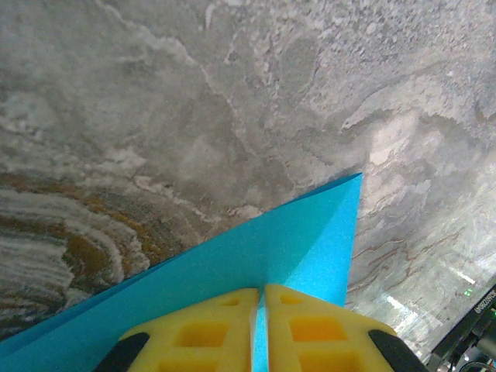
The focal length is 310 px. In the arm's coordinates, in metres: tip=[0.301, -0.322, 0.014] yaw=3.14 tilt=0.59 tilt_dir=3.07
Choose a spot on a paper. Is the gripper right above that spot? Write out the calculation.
Paper: at (297, 246)
Spot straight below the gripper: (255, 300)
Offset right in the picture: about 0.014 m
Offset up in the picture: about 0.016 m
Picture right, in the arm's axes = (cos(yaw), sin(yaw)) = (cos(3.14), sin(3.14)) = (-1.000, 0.002)
Picture up, in the arm's axes = (-sin(yaw), cos(yaw)) = (-0.002, -1.000)
Move = offset right * picture right + offset up * picture up = 0.014 * (-1.000, 0.002) + 0.016 * (-0.002, -1.000) = (-0.014, -0.016) m
Goal = tip + move = (0.301, -0.322) + (-0.014, -0.016) = (0.287, -0.338) m
Length of the move = sqrt((-0.014)^2 + (-0.016)^2) = 0.021 m
Lined up (within 0.02 m)? 0.021 >= 0.02, so no
